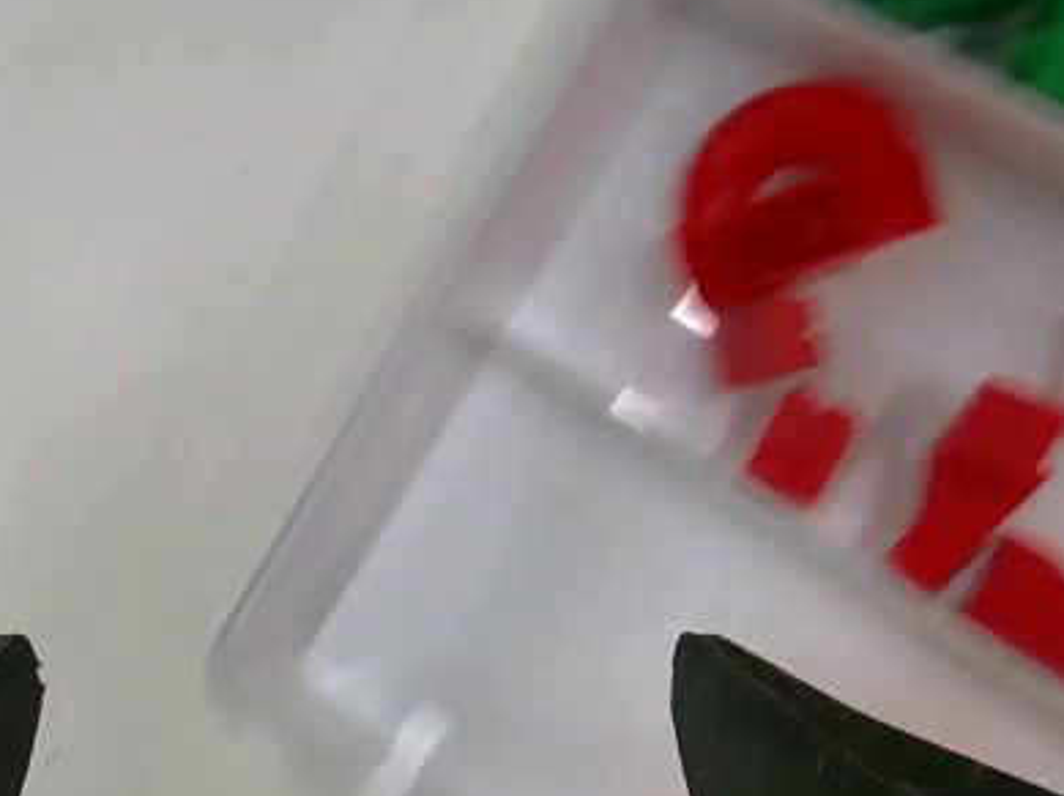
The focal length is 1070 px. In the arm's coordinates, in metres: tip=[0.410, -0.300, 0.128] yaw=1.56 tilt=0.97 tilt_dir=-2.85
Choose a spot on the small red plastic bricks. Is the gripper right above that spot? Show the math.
Small red plastic bricks: at (983, 485)
Going straight down, the gripper lands at: (552, 613)
Offset right in the picture: about 0.088 m
Offset up in the picture: about 0.026 m
Picture right, in the arm's axes = (cos(yaw), sin(yaw)) = (cos(1.56), sin(1.56)) = (0.011, 1.000)
Picture up, in the arm's axes = (-sin(yaw), cos(yaw)) = (-1.000, 0.011)
Move = offset right * picture right + offset up * picture up = 0.088 * (0.011, 1.000) + 0.026 * (-1.000, 0.011) = (-0.025, 0.088) m
Goal = tip + move = (0.410, -0.300) + (-0.025, 0.088) = (0.385, -0.212) m
Distance to move = sqrt((-0.025)^2 + 0.088^2) = 0.091 m
Lined up (within 0.02 m)? 0.091 >= 0.02, so no
